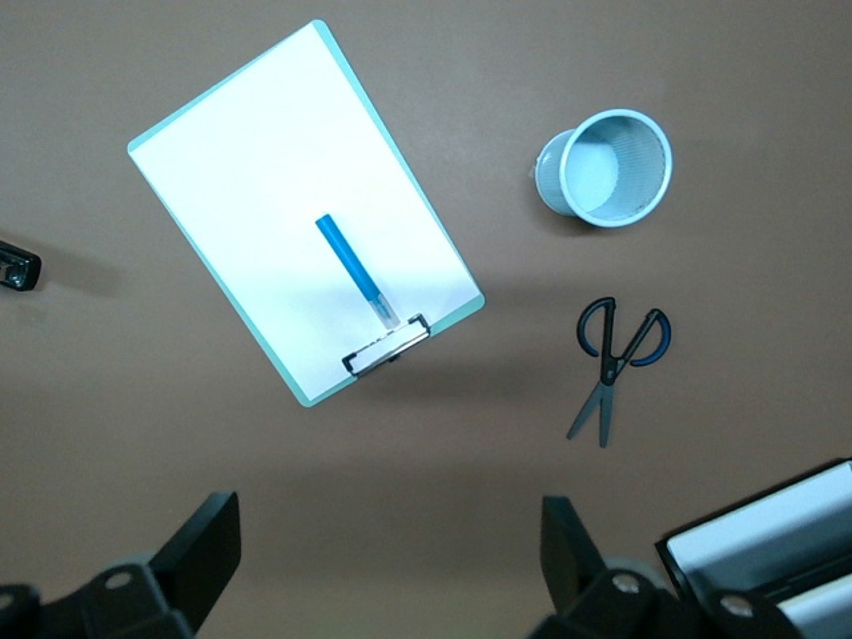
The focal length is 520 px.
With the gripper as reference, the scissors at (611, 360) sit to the right.
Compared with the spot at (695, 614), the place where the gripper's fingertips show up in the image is higher.
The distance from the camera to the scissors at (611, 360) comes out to 53.6 cm.
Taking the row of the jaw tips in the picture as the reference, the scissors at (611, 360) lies above it.
